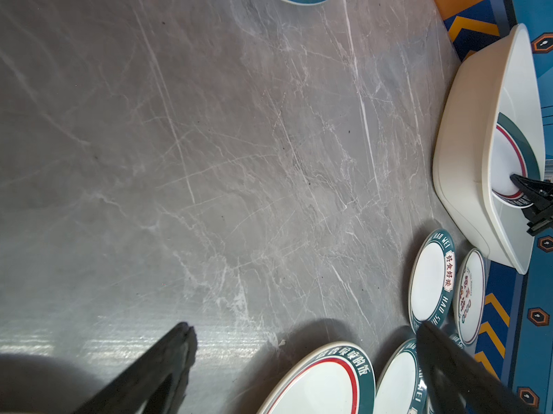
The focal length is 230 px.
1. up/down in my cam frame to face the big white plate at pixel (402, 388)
down
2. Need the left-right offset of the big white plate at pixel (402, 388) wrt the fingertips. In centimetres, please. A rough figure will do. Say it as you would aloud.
right: seventeen centimetres
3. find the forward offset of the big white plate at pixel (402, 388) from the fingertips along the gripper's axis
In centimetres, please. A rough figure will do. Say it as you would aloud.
fifteen centimetres
